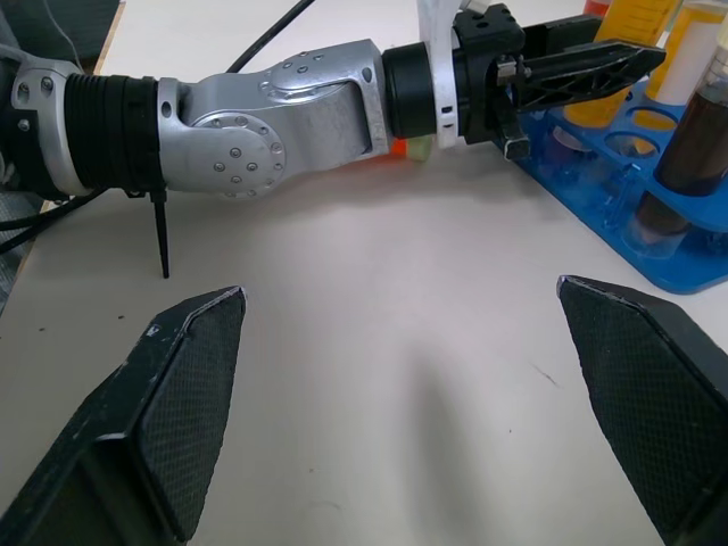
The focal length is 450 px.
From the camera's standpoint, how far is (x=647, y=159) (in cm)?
23.7

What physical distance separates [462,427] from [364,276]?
0.089 m

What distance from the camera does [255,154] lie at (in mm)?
227

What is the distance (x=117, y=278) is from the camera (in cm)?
23.4

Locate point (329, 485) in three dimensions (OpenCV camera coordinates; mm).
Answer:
(-10, 76, 158)

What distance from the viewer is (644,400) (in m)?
0.071

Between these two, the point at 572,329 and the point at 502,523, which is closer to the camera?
the point at 572,329

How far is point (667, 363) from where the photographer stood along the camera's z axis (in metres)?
0.067

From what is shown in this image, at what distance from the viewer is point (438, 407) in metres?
0.178

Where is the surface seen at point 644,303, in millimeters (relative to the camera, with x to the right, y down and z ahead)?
(49, 5, 76)

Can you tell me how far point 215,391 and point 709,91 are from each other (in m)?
0.228

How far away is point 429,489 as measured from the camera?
15.6 centimetres

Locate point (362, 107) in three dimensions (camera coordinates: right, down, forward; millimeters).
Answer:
(2, -86, 233)

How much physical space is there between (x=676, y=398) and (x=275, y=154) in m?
0.205

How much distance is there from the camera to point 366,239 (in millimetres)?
250

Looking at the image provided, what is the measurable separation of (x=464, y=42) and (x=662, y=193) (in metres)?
0.123

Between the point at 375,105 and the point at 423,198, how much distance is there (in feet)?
0.229

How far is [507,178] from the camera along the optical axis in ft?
0.954

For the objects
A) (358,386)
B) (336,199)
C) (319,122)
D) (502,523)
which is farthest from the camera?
(336,199)

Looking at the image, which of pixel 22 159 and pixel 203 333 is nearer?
pixel 203 333

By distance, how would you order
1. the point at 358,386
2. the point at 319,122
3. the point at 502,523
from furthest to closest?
the point at 319,122 → the point at 358,386 → the point at 502,523
